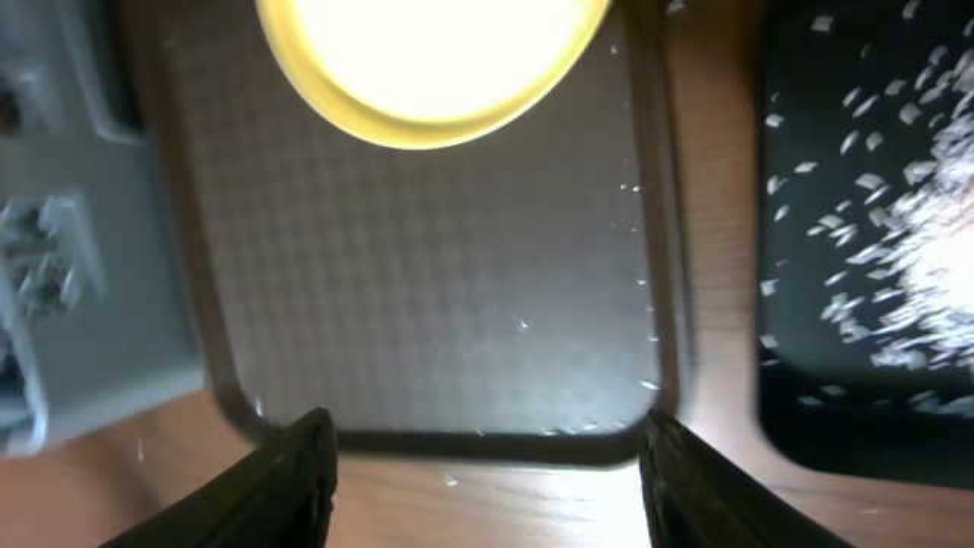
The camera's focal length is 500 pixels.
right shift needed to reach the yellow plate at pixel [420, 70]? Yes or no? no
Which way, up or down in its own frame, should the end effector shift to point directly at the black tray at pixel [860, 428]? In the gripper's frame, pointing straight at the black tray at pixel [860, 428] requires the gripper to move down.
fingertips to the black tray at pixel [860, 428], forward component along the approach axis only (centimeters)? Roughly 9.1 cm ahead of the tips.
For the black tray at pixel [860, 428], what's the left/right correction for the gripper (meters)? For the black tray at pixel [860, 428]: 0.160 m to the right.
